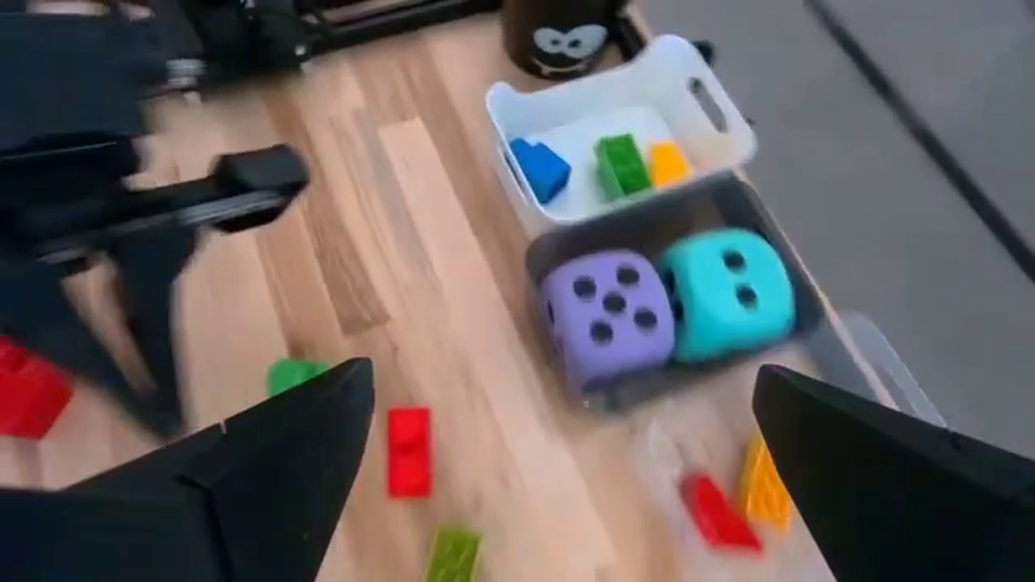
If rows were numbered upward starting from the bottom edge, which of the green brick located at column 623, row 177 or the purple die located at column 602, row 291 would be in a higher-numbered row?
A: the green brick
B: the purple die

A: the green brick

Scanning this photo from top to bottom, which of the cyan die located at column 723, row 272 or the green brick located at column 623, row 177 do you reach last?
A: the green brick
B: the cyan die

B: the cyan die

